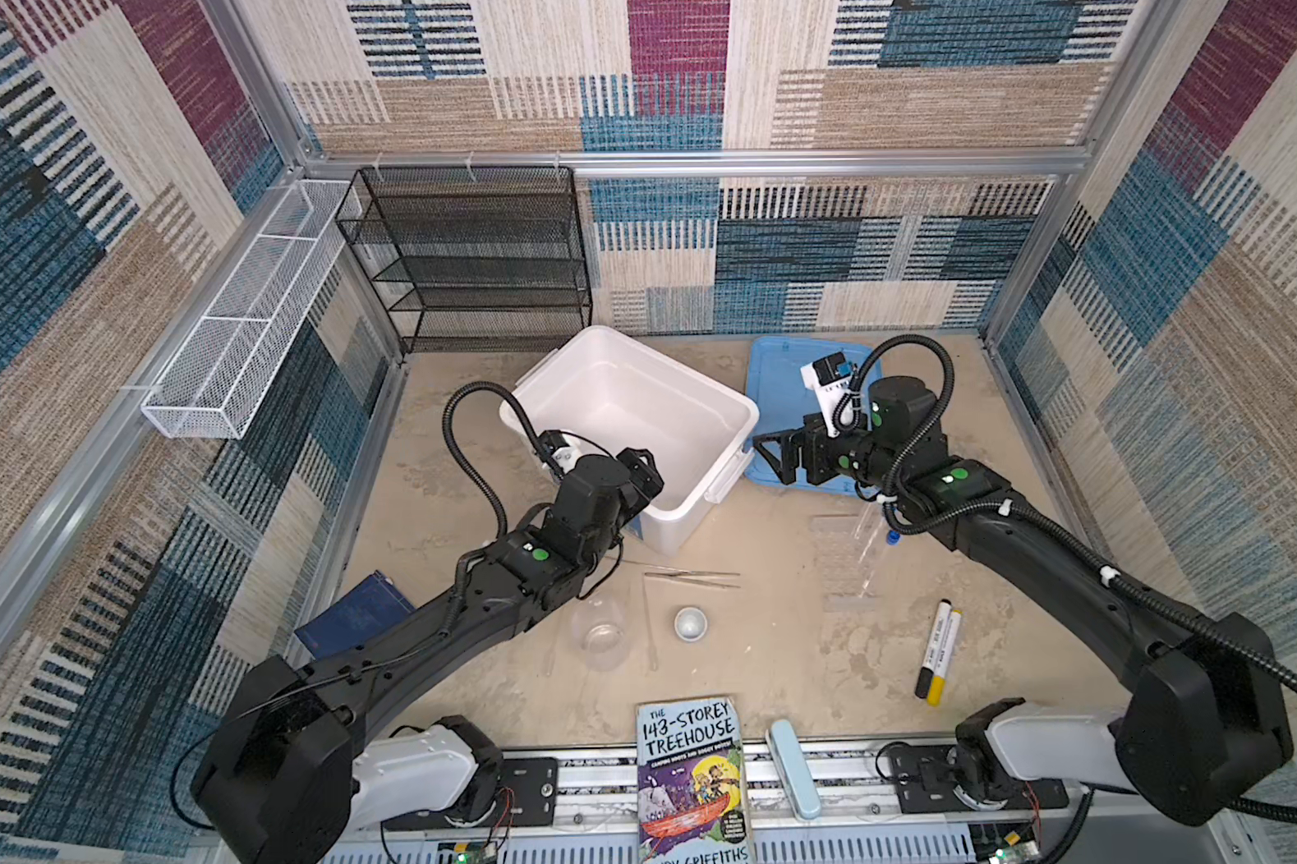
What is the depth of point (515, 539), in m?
0.606
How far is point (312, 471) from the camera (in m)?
0.981
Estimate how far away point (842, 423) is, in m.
0.720
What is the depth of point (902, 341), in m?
0.683
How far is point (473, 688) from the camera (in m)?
0.823
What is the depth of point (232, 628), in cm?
79.4
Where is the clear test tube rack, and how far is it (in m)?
(851, 576), 0.909 m
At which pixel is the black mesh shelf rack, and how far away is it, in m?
(437, 244), 1.106 m
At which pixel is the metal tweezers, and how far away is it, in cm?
(697, 576), 91.8 cm
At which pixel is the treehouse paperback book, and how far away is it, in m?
(687, 739), 0.758 m
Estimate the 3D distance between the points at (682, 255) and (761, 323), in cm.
23.2
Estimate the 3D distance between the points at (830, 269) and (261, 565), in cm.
103.0
